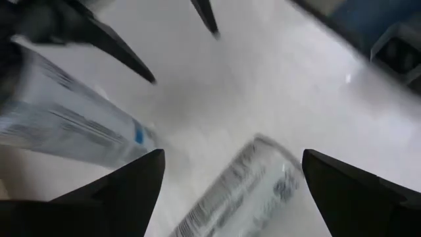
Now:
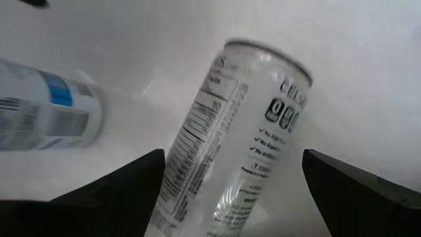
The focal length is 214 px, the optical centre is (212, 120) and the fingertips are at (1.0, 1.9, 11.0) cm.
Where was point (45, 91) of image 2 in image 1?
[133, 132]
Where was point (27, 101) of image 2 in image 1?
[125, 138]
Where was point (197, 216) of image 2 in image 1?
out of view
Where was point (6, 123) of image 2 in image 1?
[111, 149]
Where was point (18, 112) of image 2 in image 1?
[120, 144]
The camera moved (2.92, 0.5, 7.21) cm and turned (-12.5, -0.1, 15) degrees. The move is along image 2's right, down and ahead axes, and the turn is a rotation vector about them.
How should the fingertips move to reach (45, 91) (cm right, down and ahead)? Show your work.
Match in image 1: (133, 132)
Lens distortion: small
Without the rotation = (133, 132) rotated by (12.5, 0.1, -15) degrees = (133, 106)
Parallax in x = 133 - 45 = 88 px
Pixels from centre = 133 - 212 = -79 px
Depth = (focal length * move right - pixels from centre * move ahead) / parallax = (214 * 2.92 - (-79) * 7.21) / 88 = (624.88 - (-569.59)) / 88 = 1194.47 / 88 = 13.6 cm
Right of the camera: about -10.8 cm
Down from the camera: about -1.9 cm
From the fingertips = (right, down, depth) - fingertips = (-10.8, -1.9, 13.6) - (1.0, 1.9, 11.0) = (-11.8, -3.8, 2.6) cm
Between the fingers? no
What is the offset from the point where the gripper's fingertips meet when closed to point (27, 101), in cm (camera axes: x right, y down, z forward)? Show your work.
Match in image 1: (125, 138)
Lens distortion: small
Without the rotation = (125, 138) rotated by (12.5, 0.1, -15) degrees = (127, 113)
Parallax in x = 127 - 27 = 100 px
Pixels from centre = 127 - 212 = -85 px
Depth = (focal length * move right - pixels from centre * move ahead) / parallax = (214 * 2.92 - (-85) * 7.21) / 100 = (624.88 - (-612.85)) / 100 = 1237.73 / 100 = 12.4 cm
Right of the camera: about -10.9 cm
Down from the camera: about -1.1 cm
From the fingertips = (right, down, depth) - fingertips = (-10.9, -1.1, 12.4) - (1.0, 1.9, 11.0) = (-11.9, -3.0, 1.4) cm
Between the fingers? no
